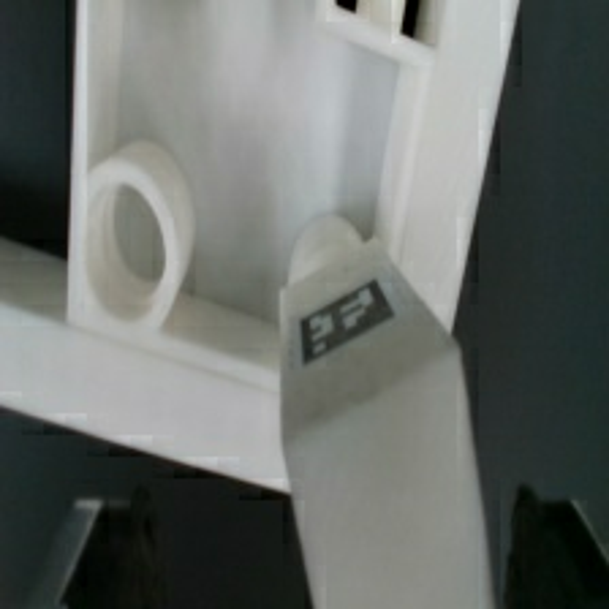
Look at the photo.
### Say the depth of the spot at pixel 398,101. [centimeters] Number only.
14.9

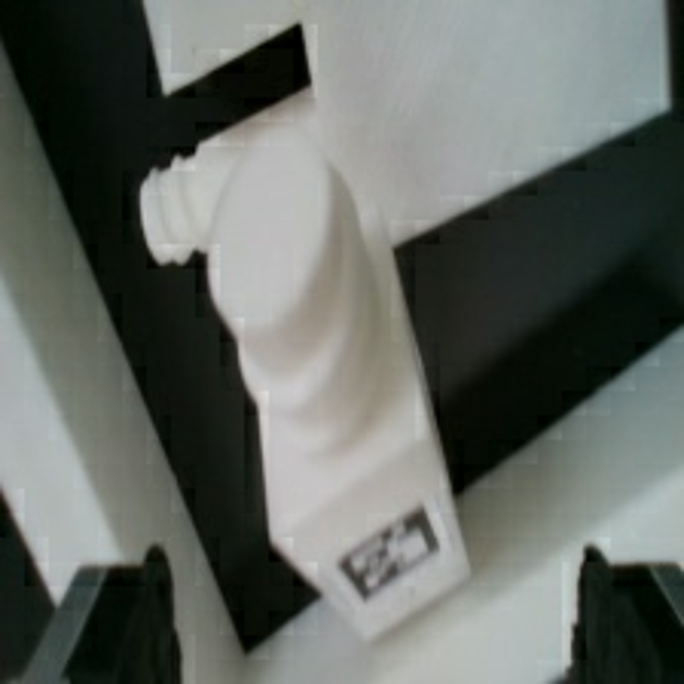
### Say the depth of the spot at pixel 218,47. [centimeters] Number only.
9.9

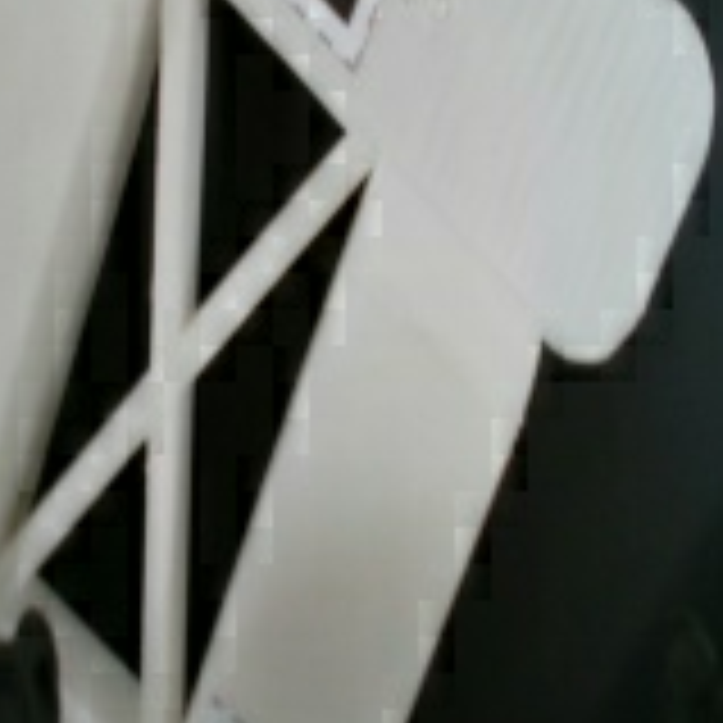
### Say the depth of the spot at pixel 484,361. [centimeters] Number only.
11.2

